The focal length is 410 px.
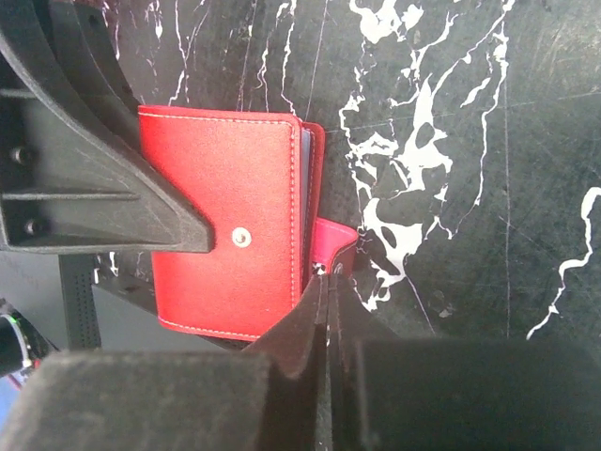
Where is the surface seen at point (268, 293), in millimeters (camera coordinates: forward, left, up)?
(179, 14, -30)

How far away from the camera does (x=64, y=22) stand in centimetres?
18.5

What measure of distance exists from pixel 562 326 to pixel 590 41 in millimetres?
90

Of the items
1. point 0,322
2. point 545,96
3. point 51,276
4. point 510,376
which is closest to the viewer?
point 510,376

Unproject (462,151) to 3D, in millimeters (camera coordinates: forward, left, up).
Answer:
(140, -57, 26)

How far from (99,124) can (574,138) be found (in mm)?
171

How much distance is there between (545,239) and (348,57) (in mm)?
99

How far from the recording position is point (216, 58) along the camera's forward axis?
0.673 feet

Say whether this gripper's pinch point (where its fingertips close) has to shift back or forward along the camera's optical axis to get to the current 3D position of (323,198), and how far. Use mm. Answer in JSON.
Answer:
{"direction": "forward", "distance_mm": 34}

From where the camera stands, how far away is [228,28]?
0.20 metres

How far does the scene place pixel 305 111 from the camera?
178 mm

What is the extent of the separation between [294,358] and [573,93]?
113 mm

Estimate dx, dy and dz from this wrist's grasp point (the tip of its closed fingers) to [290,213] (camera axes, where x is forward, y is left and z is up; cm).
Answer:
(1.5, 1.5, 2.5)

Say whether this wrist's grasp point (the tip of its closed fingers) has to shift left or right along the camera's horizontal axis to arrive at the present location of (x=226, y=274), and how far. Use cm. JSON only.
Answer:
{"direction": "left", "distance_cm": 4.3}

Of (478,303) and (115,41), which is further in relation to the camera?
(115,41)

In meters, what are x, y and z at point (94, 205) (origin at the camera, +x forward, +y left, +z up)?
(0.175, 0.085, 0.008)

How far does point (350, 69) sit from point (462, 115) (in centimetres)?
4.9

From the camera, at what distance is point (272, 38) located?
7.13 inches

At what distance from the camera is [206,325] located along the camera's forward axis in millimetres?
194

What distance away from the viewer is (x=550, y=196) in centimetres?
12.5

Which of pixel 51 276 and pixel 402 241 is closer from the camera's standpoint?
pixel 402 241

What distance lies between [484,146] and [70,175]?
0.525ft

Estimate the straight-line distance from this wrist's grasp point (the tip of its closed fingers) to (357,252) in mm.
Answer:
33

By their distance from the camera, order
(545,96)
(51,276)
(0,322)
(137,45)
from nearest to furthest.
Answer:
(545,96)
(137,45)
(51,276)
(0,322)

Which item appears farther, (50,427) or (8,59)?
(8,59)

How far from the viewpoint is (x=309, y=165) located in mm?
170

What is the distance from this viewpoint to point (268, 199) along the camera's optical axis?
164 mm
